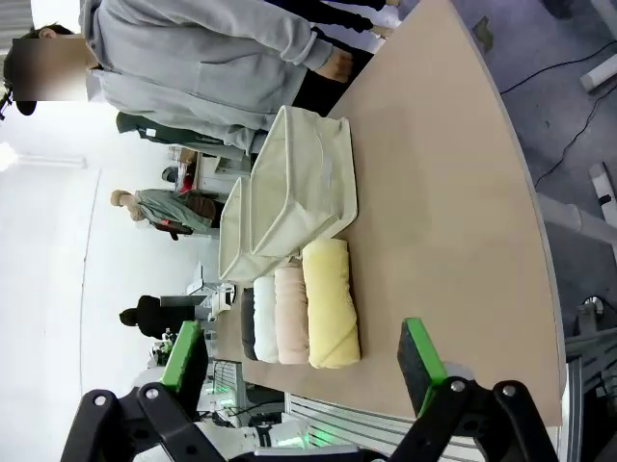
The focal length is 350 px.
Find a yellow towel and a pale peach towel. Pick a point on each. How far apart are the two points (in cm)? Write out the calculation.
Yellow towel: at (333, 327), depth ≈ 53.3 cm
Pale peach towel: at (292, 303), depth ≈ 70.5 cm
Offset across the image ≈ 7.2 cm
Depth offset = 70.5 - 53.3 = 17.2 cm
Total distance = √(offset across the image² + depth offset²) = √(7.2² + 17.2²) = 18.6 cm
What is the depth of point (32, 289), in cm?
378.7
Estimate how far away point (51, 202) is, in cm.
435.9
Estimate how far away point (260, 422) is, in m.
2.00
